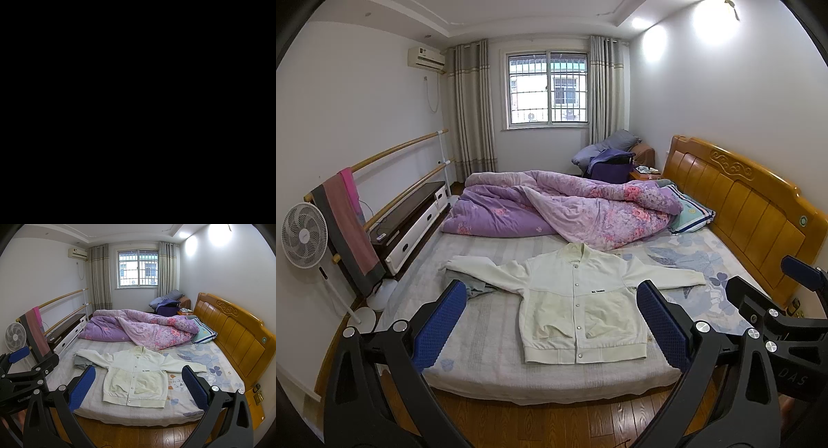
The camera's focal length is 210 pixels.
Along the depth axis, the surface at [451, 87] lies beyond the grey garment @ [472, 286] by 1.91 metres.
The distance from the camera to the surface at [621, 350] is 0.63 metres.
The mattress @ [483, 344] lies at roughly 0.68 metres from the camera.
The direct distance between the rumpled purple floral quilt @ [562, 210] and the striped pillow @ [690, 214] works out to 0.95 metres.
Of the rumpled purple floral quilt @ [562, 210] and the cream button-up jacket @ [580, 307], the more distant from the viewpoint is the rumpled purple floral quilt.
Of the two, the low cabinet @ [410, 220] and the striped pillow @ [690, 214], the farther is the low cabinet.
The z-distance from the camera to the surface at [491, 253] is 1.18 metres.
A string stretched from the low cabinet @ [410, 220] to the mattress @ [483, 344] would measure 1.80 metres.
